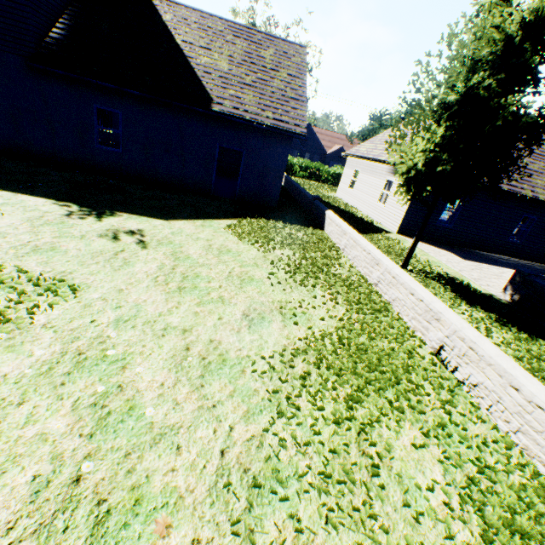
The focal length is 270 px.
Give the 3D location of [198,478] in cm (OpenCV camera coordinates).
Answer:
(-68, 189, 250)

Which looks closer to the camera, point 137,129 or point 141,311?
point 141,311

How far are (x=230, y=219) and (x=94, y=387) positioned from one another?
7.76m

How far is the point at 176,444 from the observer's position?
8.88ft

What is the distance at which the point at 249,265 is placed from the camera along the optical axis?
6871 mm

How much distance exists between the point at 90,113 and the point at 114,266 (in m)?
9.34

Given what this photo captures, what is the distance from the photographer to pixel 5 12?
30.7 ft

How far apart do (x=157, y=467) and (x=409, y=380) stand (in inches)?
146

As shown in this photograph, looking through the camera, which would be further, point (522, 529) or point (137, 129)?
point (137, 129)

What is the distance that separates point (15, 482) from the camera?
2.18 meters

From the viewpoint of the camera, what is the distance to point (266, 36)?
1430 centimetres

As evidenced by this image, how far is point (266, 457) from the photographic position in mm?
2742

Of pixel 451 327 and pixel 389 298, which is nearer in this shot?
pixel 451 327

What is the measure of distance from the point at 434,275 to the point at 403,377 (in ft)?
21.2

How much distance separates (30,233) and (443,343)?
8532 mm

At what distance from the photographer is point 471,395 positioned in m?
4.35

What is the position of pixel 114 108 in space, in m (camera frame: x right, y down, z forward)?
(-6.34, -6.58, 10.94)

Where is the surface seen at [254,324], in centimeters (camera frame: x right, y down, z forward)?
(-32, 90, 475)

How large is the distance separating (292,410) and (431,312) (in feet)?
11.9

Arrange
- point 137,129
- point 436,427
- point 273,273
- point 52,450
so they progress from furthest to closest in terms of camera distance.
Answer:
1. point 137,129
2. point 273,273
3. point 436,427
4. point 52,450

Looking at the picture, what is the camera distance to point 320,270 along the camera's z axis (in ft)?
24.6

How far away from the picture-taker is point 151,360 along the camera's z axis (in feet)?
11.6

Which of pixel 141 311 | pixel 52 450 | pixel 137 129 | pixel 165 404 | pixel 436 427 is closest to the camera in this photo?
pixel 52 450
